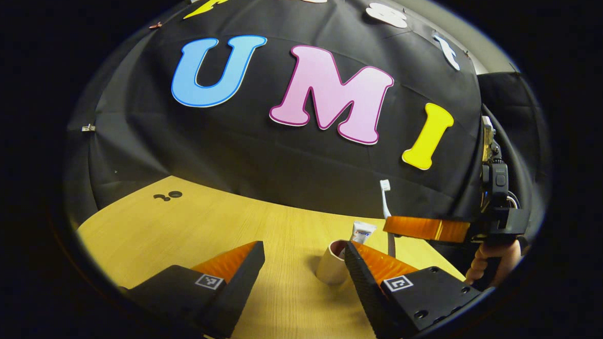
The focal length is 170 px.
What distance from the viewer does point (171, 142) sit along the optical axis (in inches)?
18.58

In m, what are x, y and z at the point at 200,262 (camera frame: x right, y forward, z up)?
(-0.208, 0.233, -0.210)

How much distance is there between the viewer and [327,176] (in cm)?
56.0

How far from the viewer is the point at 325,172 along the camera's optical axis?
55.4 centimetres

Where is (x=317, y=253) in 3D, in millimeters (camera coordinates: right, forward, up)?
(39, 365, -242)

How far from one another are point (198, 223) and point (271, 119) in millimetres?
400

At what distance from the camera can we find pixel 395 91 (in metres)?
0.44

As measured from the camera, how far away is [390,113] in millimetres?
473

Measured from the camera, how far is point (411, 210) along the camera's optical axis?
618 mm

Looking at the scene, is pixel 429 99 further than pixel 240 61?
Yes

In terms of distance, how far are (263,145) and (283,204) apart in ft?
0.88

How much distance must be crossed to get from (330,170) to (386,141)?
23.2 cm

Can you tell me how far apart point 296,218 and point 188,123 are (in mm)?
532

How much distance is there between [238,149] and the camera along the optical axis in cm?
50.9

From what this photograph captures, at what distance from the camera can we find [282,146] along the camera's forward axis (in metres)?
0.51

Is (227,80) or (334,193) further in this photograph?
(334,193)

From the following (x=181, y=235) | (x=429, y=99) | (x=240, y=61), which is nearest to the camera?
(x=181, y=235)

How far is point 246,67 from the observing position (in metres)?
0.39

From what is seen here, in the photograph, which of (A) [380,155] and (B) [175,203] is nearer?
(B) [175,203]

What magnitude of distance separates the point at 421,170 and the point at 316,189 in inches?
17.78

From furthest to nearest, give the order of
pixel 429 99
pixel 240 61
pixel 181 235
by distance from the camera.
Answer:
pixel 429 99, pixel 240 61, pixel 181 235

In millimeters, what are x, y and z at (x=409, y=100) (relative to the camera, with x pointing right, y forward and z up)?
(389, 451, 289)

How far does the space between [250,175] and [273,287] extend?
1.373 ft
